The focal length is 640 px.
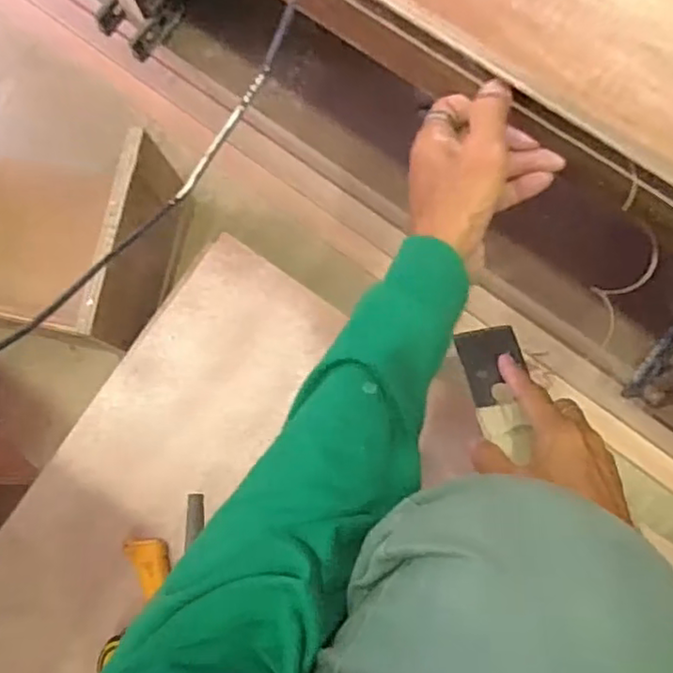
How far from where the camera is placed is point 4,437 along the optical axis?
839mm

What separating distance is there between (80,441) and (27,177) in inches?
18.35

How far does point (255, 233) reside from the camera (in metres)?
0.89

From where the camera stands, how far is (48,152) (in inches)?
37.30

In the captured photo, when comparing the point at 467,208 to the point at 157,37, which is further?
the point at 157,37

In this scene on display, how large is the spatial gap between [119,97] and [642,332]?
743 millimetres

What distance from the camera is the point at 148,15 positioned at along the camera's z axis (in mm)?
809

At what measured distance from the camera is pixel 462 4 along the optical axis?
1.307 feet

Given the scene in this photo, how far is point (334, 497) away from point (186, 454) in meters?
0.33

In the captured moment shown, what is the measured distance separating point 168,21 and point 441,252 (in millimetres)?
625

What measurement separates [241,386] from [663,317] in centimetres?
47.3

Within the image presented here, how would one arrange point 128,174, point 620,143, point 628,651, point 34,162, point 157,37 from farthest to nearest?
point 34,162 → point 157,37 → point 128,174 → point 620,143 → point 628,651

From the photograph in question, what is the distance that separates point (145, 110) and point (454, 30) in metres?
0.63

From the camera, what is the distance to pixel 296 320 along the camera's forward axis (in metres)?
0.65

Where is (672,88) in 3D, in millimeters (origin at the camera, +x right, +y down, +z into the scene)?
(185, -135, 382)

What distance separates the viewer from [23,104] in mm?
933

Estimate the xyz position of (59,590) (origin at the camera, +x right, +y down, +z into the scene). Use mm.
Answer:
(-296, 272, 646)

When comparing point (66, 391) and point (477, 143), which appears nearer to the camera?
point (477, 143)

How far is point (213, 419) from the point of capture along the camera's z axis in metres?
0.62

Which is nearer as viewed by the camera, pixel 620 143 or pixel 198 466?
pixel 620 143

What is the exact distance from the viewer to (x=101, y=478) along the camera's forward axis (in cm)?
63.9

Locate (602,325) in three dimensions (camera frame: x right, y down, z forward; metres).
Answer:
(0.300, -0.009, 0.750)

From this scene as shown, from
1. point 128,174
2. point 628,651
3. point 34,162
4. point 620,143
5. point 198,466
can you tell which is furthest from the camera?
point 34,162
